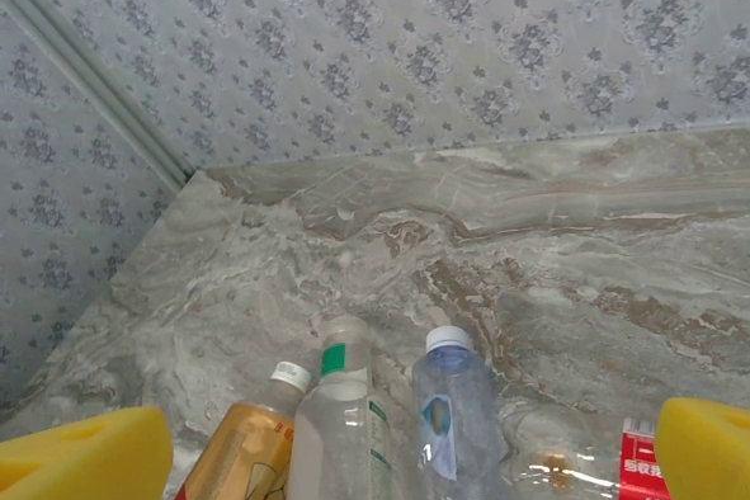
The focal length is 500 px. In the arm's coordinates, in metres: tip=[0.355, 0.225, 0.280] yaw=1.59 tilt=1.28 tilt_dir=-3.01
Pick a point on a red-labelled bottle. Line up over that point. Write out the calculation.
Red-labelled bottle: pixel (649, 480)
Where the gripper would land: below the image
Offset right in the image ~ 0.050 m
Offset up in the image ~ 0.051 m
Image right, in the arm's axes = (cos(yaw), sin(yaw)) = (cos(1.59), sin(1.59)) = (-0.019, 1.000)
Image up, in the arm's axes = (-sin(yaw), cos(yaw)) = (-1.000, -0.019)
Move = offset right * image right + offset up * image up = 0.050 * (-0.019, 1.000) + 0.051 * (-1.000, -0.019) = (-0.052, 0.049) m
New position = tip + move = (0.355, 0.225) + (-0.052, 0.049) = (0.303, 0.274) m
Distance to move = sqrt((-0.052)**2 + 0.049**2) = 0.071 m
Lined up already (within 0.02 m)? 0.071 >= 0.02, so no
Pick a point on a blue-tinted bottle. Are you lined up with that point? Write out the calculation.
Blue-tinted bottle: pixel (457, 428)
Where the gripper would land: below the image
Offset right in the image ~ -0.057 m
Offset up in the image ~ 0.115 m
Image right, in the arm's axes = (cos(yaw), sin(yaw)) = (cos(1.59), sin(1.59)) = (-0.019, 1.000)
Image up, in the arm's axes = (-sin(yaw), cos(yaw)) = (-1.000, -0.019)
Move = offset right * image right + offset up * image up = -0.057 * (-0.019, 1.000) + 0.115 * (-1.000, -0.019) = (-0.114, -0.059) m
New position = tip + move = (0.355, 0.225) + (-0.114, -0.059) = (0.241, 0.166) m
Distance to move = sqrt((-0.114)**2 + (-0.059)**2) = 0.128 m
Lined up (within 0.02 m)? 0.128 >= 0.02, so no
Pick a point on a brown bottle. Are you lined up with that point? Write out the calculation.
Brown bottle: pixel (240, 473)
Where the gripper would land: below the image
Offset right in the image ~ -0.195 m
Offset up in the image ~ 0.089 m
Image right, in the arm's axes = (cos(yaw), sin(yaw)) = (cos(1.59), sin(1.59)) = (-0.019, 1.000)
Image up, in the arm's axes = (-sin(yaw), cos(yaw)) = (-1.000, -0.019)
Move = offset right * image right + offset up * image up = -0.195 * (-0.019, 1.000) + 0.089 * (-1.000, -0.019) = (-0.085, -0.197) m
New position = tip + move = (0.355, 0.225) + (-0.085, -0.197) = (0.270, 0.028) m
Distance to move = sqrt((-0.085)**2 + (-0.197)**2) = 0.215 m
Lined up (within 0.02 m)? 0.215 >= 0.02, so no
